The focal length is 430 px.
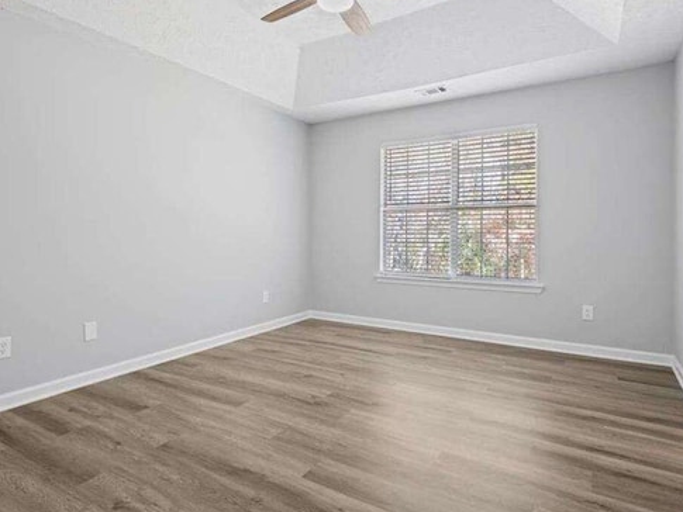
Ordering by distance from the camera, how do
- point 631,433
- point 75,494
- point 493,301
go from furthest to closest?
point 493,301
point 631,433
point 75,494

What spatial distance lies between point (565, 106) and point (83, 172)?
4.08 m

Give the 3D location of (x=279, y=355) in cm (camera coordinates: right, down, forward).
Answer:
(-56, 89, 388)

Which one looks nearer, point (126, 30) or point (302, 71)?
point (126, 30)

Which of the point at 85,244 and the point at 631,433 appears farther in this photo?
the point at 85,244

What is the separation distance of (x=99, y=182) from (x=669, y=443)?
393 cm

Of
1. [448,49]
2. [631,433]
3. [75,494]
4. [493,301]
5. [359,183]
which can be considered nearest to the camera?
[75,494]

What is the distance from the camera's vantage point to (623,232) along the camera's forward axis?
12.2 ft

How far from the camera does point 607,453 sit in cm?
214

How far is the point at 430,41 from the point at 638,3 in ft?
4.81

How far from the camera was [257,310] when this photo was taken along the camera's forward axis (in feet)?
15.5

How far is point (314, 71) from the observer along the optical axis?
427cm

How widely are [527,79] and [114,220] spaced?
12.2ft

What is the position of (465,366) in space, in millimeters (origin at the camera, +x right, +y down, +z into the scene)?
(1010, 898, 3538)

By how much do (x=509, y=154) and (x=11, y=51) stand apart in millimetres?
4072

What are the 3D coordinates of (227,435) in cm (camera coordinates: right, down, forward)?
(-61, 96, 234)

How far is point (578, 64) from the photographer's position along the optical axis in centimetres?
347

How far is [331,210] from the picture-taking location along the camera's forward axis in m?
5.33

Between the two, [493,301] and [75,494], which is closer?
[75,494]

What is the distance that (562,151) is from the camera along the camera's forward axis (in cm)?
394

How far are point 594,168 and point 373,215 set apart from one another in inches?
88.8

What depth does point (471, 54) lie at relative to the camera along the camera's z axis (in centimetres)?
353

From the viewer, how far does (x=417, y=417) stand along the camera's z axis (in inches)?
102
